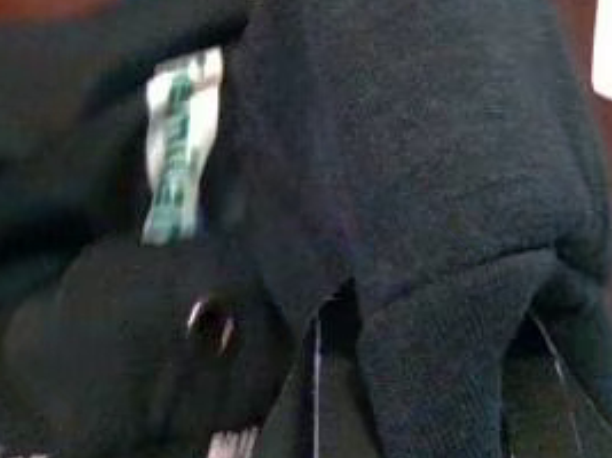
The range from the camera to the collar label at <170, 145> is 26 cm.
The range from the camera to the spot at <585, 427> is 8 cm.
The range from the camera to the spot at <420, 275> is 8 cm.
